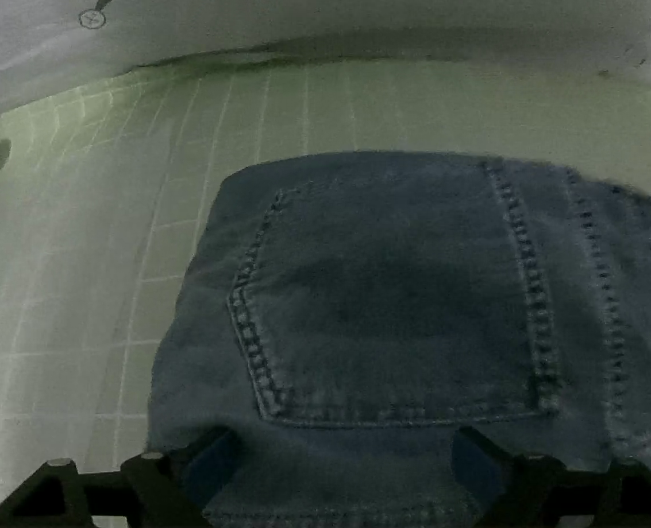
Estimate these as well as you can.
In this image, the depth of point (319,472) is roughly 0.146 m.
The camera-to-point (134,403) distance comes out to 0.222 m.
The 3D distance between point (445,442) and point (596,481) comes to 0.082 m.
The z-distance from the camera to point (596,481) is 0.070 m.
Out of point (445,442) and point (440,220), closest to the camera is point (445,442).
